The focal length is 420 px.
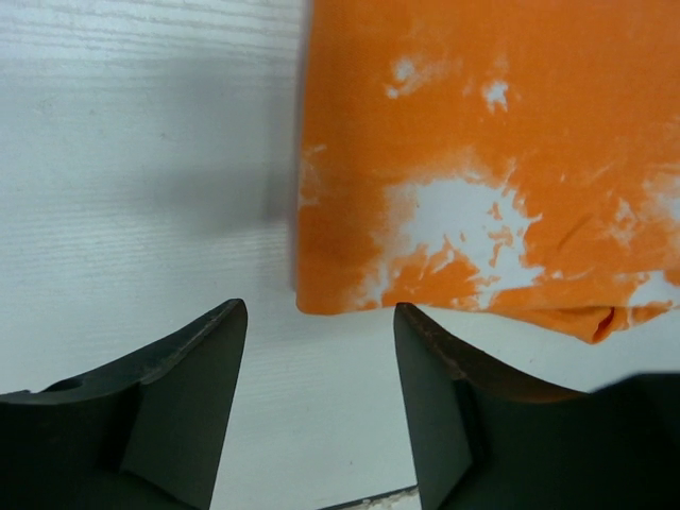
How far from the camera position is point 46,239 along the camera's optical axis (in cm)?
18.0

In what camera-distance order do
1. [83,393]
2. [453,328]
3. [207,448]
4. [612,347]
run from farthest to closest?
[612,347], [453,328], [207,448], [83,393]

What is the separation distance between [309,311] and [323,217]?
5.2cm

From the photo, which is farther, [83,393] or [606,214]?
[606,214]

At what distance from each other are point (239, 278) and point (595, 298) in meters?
0.21

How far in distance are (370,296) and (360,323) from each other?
3.2 cm

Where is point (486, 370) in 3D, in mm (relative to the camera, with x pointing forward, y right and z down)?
(84, 31, 22)

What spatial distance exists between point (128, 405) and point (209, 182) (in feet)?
0.46

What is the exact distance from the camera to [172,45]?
16.6cm

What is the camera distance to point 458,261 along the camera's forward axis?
22.3 centimetres

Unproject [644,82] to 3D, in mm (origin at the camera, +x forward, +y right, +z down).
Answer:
(217, 163, -95)

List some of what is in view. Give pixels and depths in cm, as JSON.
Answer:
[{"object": "trousers", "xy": [478, 159], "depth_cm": 20.9}]

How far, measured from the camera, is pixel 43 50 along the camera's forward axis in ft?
0.51

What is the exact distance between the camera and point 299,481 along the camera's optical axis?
0.29m

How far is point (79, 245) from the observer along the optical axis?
18.6 cm

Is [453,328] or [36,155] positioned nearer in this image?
[36,155]

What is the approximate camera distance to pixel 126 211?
186mm

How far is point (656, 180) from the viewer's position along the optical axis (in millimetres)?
237
